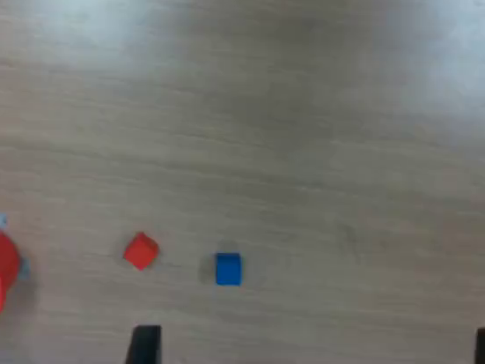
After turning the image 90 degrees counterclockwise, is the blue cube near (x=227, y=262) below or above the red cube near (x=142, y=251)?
Above.
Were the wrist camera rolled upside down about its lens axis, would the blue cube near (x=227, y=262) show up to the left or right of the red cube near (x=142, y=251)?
Left.
